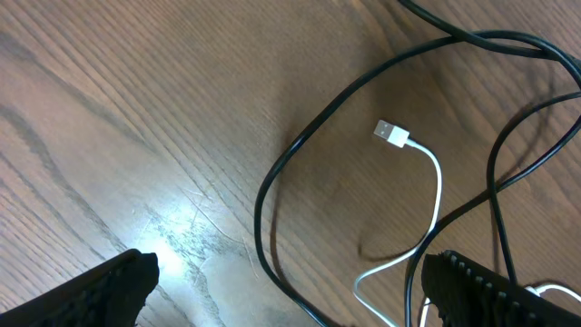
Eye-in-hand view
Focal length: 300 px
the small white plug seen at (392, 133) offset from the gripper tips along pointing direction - 14.9 cm.
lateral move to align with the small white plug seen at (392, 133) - Right by 7.9 cm.
